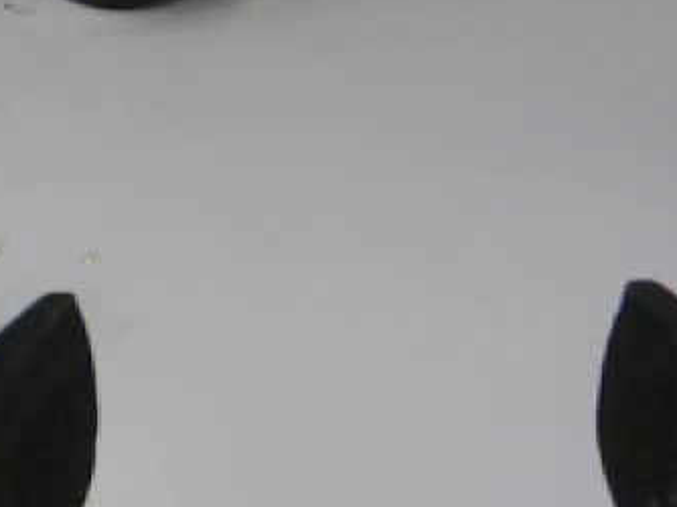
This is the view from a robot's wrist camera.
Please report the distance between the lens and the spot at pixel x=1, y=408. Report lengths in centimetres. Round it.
9 cm

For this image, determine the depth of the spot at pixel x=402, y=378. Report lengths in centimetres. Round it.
34 cm

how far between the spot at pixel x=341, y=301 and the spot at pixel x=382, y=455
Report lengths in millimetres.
58 mm

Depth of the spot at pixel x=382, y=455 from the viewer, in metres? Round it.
0.32 m

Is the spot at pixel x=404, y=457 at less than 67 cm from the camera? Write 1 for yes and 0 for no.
1

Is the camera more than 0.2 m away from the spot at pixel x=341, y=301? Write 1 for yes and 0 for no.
1

